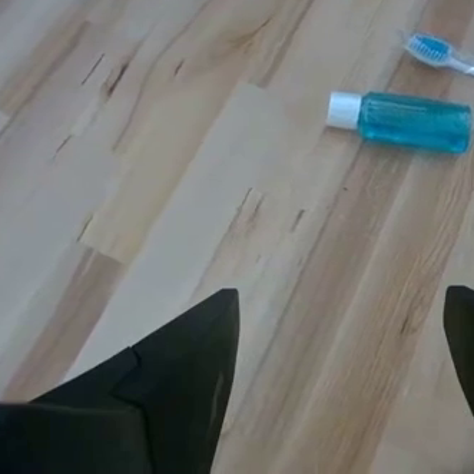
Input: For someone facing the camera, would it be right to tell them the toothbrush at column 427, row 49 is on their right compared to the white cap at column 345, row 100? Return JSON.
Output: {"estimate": "no"}
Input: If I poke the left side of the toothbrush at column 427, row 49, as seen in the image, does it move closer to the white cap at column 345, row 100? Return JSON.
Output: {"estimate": "no"}
